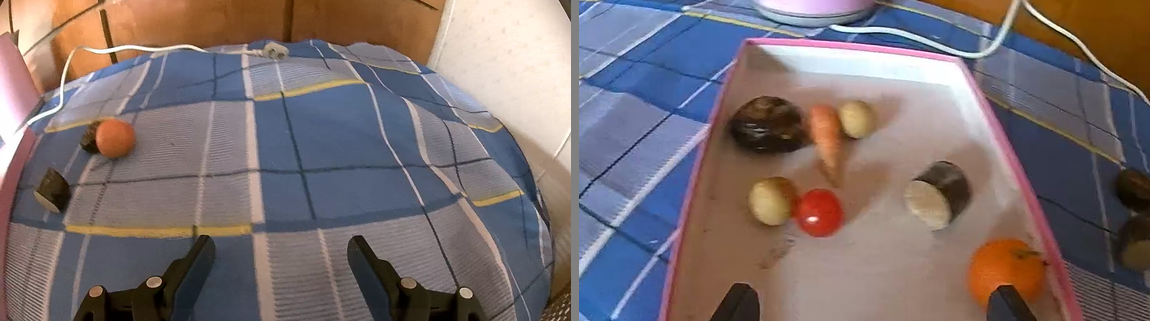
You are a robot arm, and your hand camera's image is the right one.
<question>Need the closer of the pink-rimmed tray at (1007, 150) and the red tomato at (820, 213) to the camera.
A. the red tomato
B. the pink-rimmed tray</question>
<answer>A.</answer>
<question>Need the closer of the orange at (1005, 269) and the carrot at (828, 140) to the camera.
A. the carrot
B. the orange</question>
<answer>B.</answer>
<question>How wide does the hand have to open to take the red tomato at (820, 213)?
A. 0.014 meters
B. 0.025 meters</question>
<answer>B.</answer>
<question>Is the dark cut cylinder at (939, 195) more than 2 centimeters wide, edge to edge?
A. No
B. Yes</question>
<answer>B.</answer>
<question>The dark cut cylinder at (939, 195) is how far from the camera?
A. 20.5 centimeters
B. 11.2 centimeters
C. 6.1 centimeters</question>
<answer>A.</answer>
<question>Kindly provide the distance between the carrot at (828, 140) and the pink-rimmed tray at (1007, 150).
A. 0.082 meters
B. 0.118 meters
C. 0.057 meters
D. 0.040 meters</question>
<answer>B.</answer>
